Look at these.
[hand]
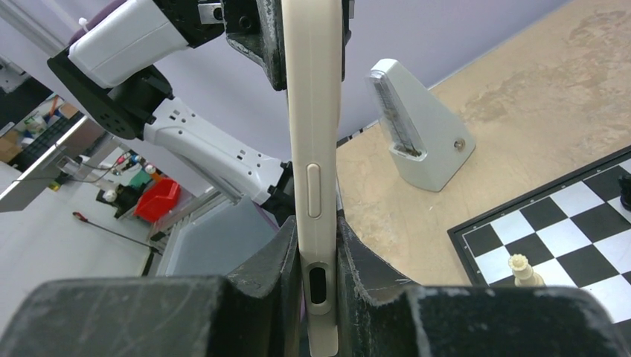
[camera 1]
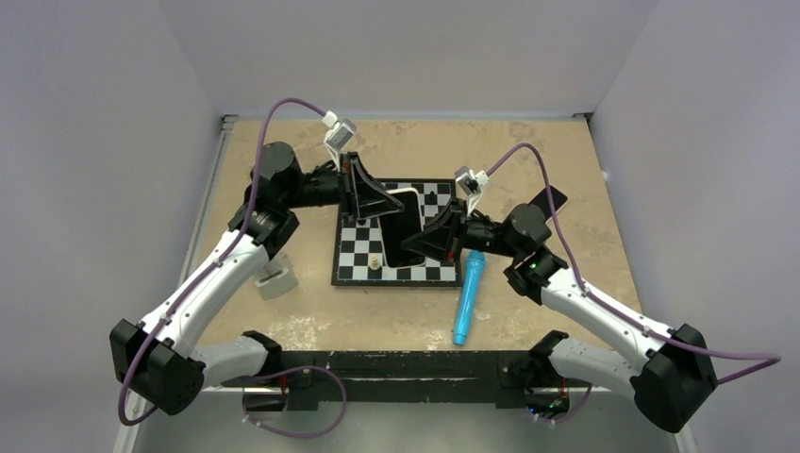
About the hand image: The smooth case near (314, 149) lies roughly 72 millimeters from the fingertips.
